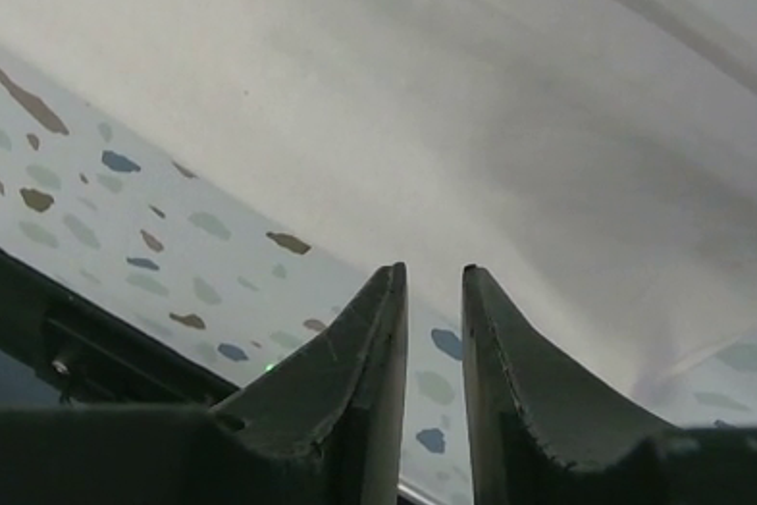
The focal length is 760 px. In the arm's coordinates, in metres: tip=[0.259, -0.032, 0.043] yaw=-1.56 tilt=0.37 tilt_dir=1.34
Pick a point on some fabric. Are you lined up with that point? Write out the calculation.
Fabric: pixel (636, 16)
Going straight down, the gripper lands at: (493, 157)
Offset right in the picture ≈ 0.025 m
Offset up in the picture ≈ 0.044 m
Picture right, in the arm's axes = (cos(yaw), sin(yaw)) = (cos(-1.56), sin(-1.56)) = (0.011, -1.000)
Picture up, in the arm's axes = (-sin(yaw), cos(yaw)) = (1.000, 0.011)
Move = offset right × picture right + offset up × picture up = 0.025 × (0.011, -1.000) + 0.044 × (1.000, 0.011) = (0.044, -0.025) m
Goal = tip + move = (0.259, -0.032) + (0.044, -0.025) = (0.303, -0.057) m
Distance to move = √(0.044² + (-0.025)²) = 0.051 m
Lined up (within 0.02 m)? 0.051 ≥ 0.02, so no
